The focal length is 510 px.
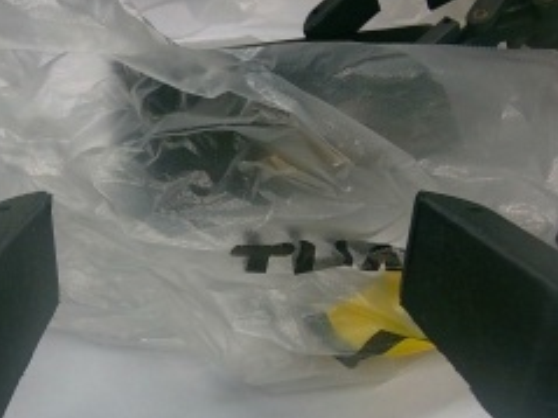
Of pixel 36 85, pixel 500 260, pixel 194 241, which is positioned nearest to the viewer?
pixel 500 260

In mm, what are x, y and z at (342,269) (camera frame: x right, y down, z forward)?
(19, 19, 161)

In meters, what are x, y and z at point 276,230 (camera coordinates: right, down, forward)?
(-0.001, 0.006, 0.146)

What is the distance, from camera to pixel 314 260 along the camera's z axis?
15.4 cm

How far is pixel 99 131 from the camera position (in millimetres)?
157

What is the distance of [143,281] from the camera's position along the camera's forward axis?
0.489 feet

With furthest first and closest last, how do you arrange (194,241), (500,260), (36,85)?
(36,85) > (194,241) > (500,260)

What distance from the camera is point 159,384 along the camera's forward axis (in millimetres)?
157

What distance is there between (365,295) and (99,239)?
0.084 m

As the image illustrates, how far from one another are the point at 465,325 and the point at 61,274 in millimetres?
120

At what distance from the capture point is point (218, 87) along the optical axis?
0.459 feet

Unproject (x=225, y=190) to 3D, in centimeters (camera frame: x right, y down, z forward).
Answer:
(-1.6, -0.5, 14.4)

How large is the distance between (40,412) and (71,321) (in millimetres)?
31

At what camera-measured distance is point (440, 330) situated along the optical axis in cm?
10.1

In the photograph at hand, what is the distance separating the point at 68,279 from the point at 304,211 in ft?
0.257

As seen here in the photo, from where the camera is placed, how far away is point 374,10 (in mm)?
265

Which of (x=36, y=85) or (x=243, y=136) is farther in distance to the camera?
(x=36, y=85)

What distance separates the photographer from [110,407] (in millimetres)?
147

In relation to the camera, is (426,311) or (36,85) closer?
(426,311)

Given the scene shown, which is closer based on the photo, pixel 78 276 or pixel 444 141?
pixel 78 276

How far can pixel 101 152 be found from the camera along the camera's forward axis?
0.482 feet

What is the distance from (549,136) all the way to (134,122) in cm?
14.8
